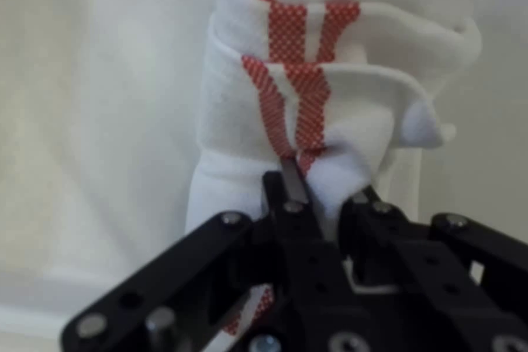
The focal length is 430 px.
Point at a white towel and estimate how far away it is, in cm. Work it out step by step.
Pixel: (231, 124)
Endpoints: (203, 76), (433, 102)
Apparent span = √((433 − 203)² + (102 − 76)²) = 231 px
Real span ≈ 7.7 cm
Depth = focal length × real span ÷ apparent span = 430 × 7.7 ÷ 231 = 14.3 cm
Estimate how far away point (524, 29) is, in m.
0.172
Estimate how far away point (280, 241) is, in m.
0.109
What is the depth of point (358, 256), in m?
0.130
